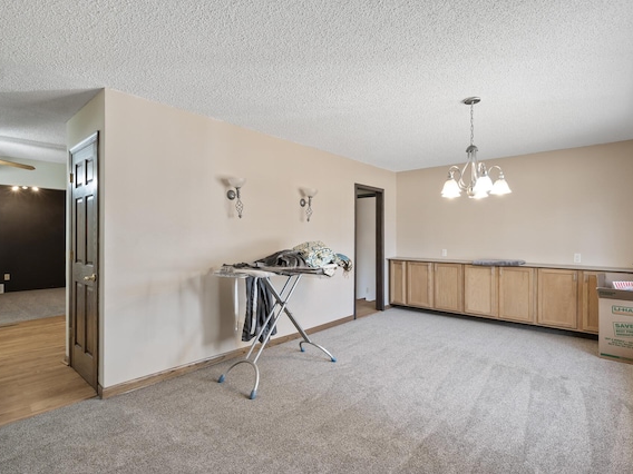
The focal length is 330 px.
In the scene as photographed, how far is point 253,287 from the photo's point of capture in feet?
9.52

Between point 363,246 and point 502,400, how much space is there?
4082 millimetres

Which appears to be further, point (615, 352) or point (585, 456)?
point (615, 352)

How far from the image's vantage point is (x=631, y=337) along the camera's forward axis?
3.15m

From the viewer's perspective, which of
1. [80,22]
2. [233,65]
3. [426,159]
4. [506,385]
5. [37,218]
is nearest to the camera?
[80,22]

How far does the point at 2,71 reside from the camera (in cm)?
231

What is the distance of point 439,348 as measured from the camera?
11.8 ft

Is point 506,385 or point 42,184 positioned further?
point 42,184

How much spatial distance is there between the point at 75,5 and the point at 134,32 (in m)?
0.28

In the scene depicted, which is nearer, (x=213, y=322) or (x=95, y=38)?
(x=95, y=38)

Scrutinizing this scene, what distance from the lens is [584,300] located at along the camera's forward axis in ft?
12.8

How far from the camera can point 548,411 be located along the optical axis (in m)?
2.29

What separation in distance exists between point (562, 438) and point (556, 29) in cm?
240

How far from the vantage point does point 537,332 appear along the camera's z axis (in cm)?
426

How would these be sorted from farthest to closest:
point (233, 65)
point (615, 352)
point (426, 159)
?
point (426, 159) > point (615, 352) > point (233, 65)

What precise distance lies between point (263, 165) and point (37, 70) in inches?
77.9

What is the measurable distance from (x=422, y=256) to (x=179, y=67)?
461cm

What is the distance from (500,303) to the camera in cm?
450

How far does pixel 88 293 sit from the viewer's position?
284 centimetres

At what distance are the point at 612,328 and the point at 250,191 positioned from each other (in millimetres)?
3961

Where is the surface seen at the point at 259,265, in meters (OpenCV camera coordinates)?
(-0.54, 0.27, 3.10)

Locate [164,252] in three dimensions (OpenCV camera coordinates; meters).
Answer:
(-1.33, 0.13, 2.90)

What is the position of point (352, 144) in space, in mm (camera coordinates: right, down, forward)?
(457, -1170, 4125)
